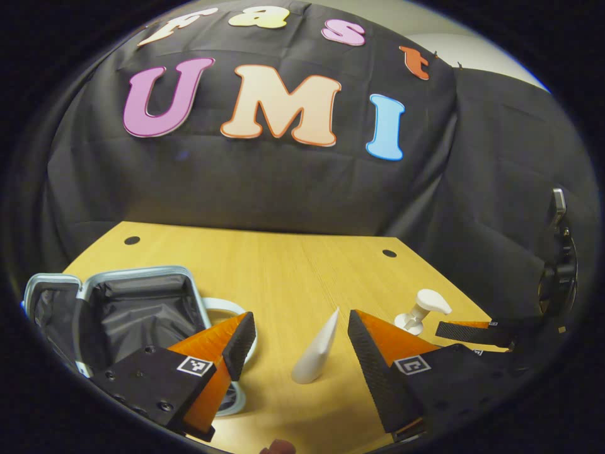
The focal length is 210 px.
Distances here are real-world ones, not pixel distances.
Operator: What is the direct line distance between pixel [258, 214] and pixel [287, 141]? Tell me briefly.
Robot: Around 281 mm.
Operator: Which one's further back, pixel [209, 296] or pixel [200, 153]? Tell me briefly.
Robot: That would be pixel [200, 153].
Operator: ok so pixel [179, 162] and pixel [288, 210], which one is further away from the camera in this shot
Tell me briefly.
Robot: I think pixel [288, 210].
